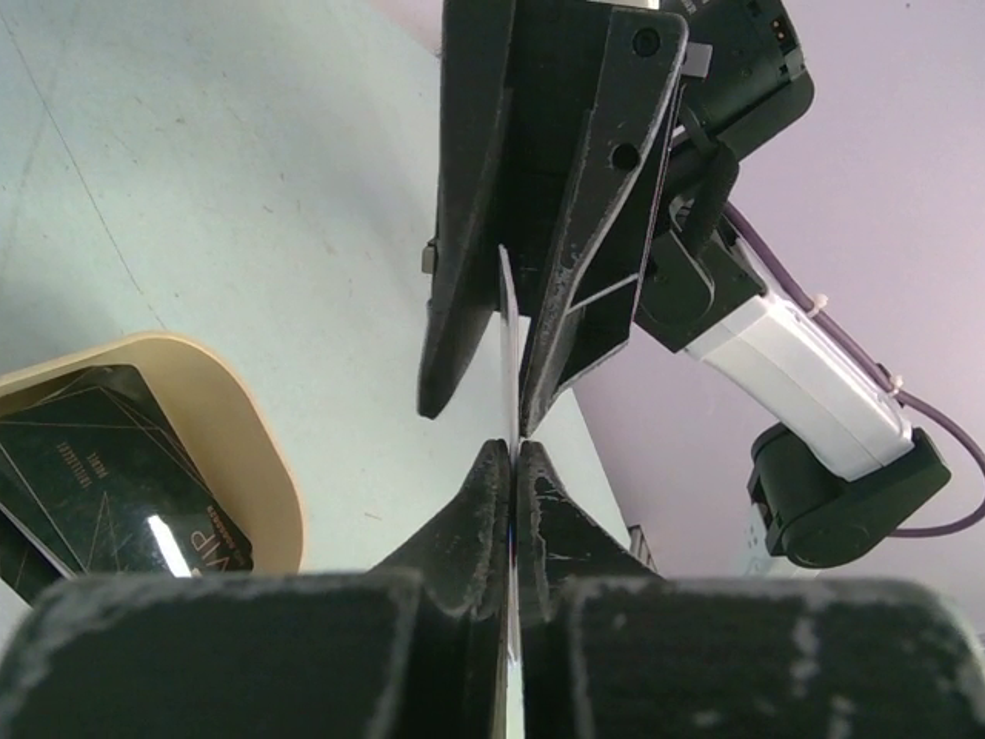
**Operator check: the oval beige tray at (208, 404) left or right of TCP?
[A] left [B] right**
[A] left

**Suppose you drive the end effector forward by 200 mm. Would you still come up short of the oval beige tray?
[A] No [B] Yes**
[A] No

